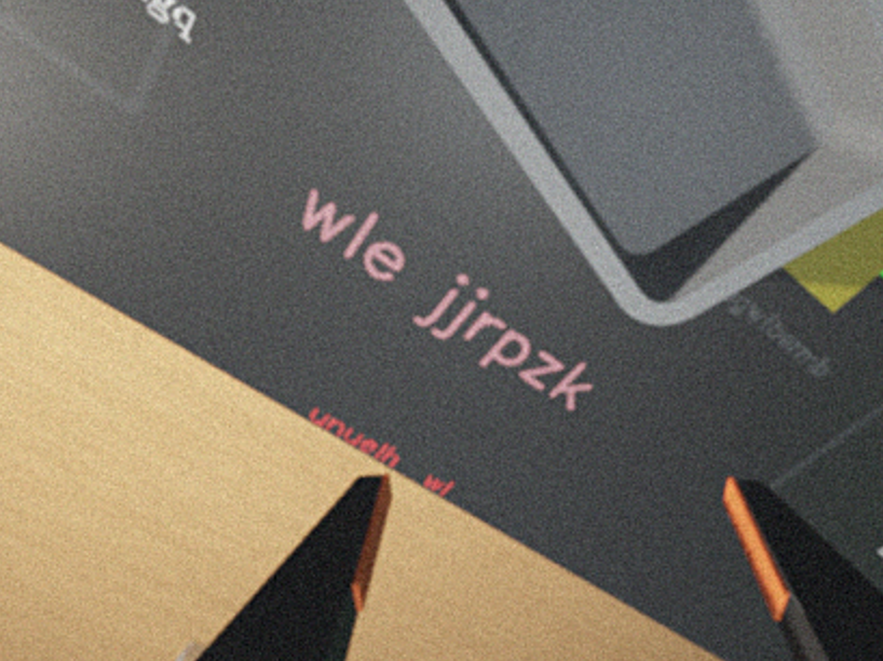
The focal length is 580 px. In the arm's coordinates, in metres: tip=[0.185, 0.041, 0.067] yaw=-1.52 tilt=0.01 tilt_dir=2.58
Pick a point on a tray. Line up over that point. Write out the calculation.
Tray: pixel (668, 37)
Spot straight below the gripper: (542, 299)
Error right in the image ~ 0.033 m
Error up in the image ~ 0.083 m
Image right, in the arm's axes = (cos(yaw), sin(yaw)) = (cos(-1.52), sin(-1.52)) = (0.051, -0.999)
Image up, in the arm's axes = (-sin(yaw), cos(yaw)) = (0.999, 0.051)
Move = error right * image right + error up * image up = 0.033 * (0.051, -0.999) + 0.083 * (0.999, 0.051) = (0.085, -0.029) m
Goal = tip + move = (0.185, 0.041) + (0.085, -0.029) = (0.270, 0.012) m
Distance to move = sqrt(0.085**2 + (-0.029)**2) = 0.090 m
Lined up to begin with (within 0.02 m)? 0.090 >= 0.02, so no
